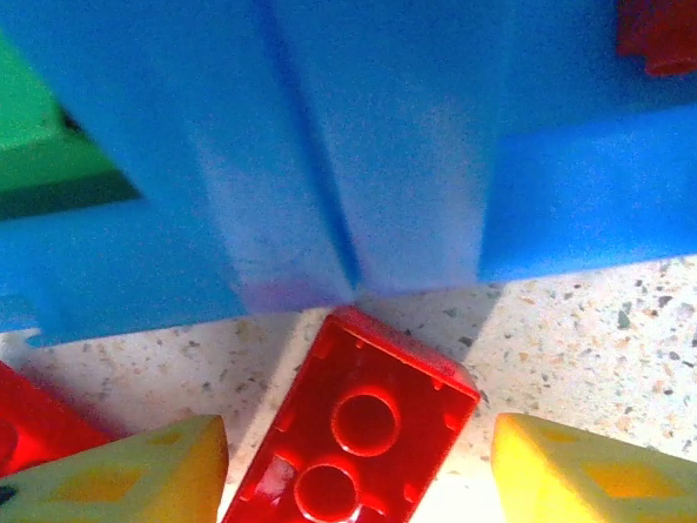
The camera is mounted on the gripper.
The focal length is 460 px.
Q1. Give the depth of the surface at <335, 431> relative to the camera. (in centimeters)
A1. Roughly 8.6 cm.

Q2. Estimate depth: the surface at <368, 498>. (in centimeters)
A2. The depth is 8.7 cm.

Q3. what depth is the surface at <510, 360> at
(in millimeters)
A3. Maybe 104 mm.

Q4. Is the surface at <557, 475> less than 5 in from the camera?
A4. yes

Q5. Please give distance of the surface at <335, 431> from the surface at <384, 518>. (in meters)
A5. Straight line: 0.020 m.

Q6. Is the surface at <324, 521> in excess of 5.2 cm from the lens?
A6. yes

